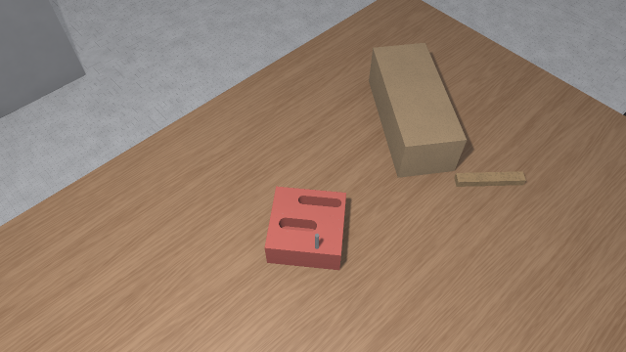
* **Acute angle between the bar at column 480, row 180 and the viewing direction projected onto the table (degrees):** 88
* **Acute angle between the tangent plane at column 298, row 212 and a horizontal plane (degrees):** 0
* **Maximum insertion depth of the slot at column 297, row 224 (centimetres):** 3
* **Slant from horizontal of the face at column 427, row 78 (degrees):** 0
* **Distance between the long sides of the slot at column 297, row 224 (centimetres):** 2
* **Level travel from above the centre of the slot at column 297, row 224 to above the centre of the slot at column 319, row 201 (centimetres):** 6
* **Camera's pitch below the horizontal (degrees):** 54
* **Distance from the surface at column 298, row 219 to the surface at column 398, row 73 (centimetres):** 35
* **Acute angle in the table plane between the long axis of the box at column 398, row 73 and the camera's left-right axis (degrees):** 82
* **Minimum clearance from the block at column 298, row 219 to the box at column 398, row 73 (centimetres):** 12
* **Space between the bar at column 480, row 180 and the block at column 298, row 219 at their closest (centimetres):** 21
